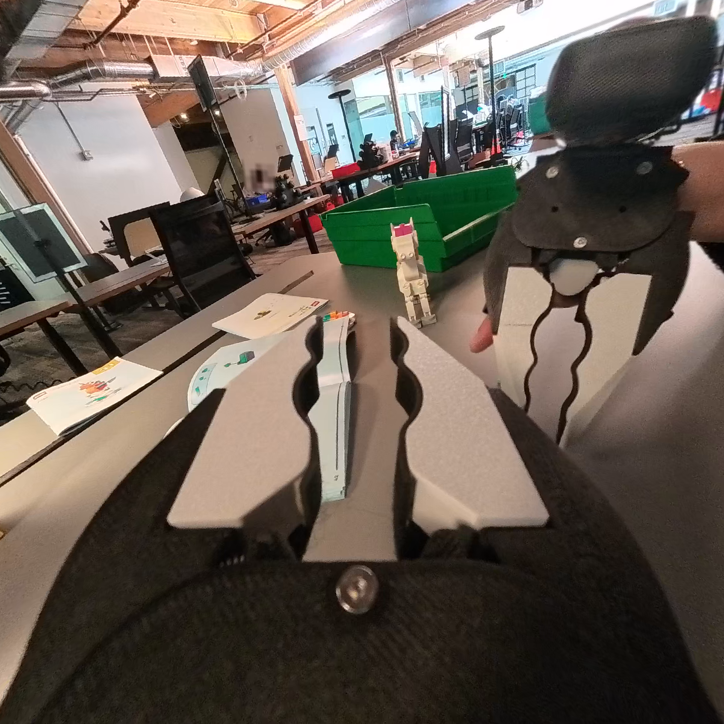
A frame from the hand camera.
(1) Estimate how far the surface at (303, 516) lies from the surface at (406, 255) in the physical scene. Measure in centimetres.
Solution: Roughly 30.1 centimetres
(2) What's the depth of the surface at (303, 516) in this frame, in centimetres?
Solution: Roughly 7.4 centimetres
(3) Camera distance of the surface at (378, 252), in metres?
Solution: Roughly 0.589 metres
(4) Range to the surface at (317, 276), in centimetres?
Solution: Roughly 66.7 centimetres
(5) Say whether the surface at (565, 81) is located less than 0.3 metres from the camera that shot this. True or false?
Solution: True
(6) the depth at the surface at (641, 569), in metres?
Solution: Roughly 0.057 metres
